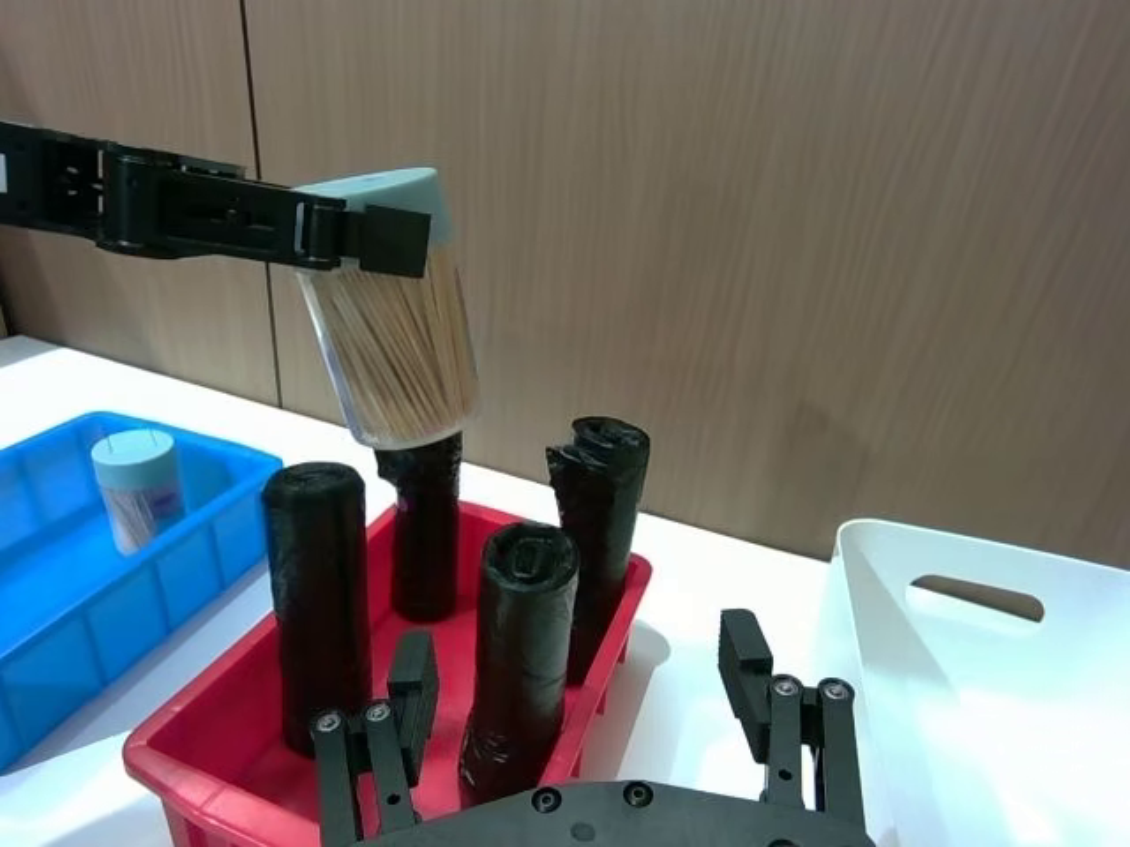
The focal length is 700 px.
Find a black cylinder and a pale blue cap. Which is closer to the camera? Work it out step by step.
Black cylinder: at (315, 498), depth ≈ 30.4 cm
Pale blue cap: at (135, 459), depth ≈ 46.1 cm
Comparison: 30.4 < 46.1
Closer: black cylinder
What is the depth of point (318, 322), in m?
0.215
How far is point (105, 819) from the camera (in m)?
0.334
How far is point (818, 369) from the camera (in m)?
0.524
